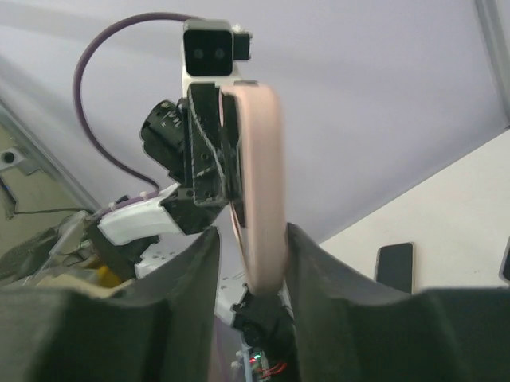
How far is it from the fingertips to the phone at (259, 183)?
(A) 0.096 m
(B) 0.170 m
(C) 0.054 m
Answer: (C) 0.054 m
